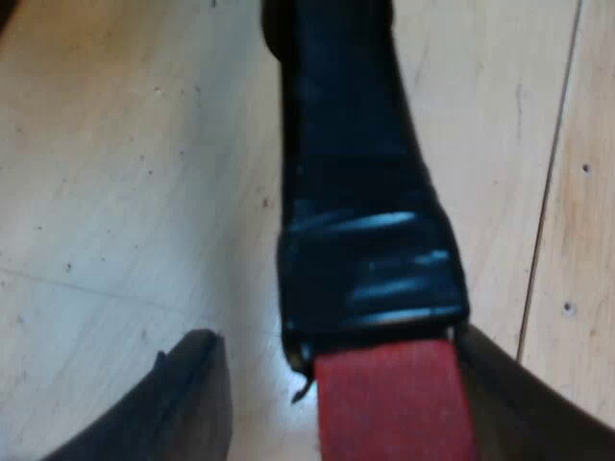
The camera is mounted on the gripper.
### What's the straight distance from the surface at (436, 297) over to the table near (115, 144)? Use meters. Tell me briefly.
Best guess: 0.190 metres.

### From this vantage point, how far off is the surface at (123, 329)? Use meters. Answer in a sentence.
It's 0.222 metres away.

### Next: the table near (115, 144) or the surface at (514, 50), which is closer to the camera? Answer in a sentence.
The table near (115, 144) is closer.

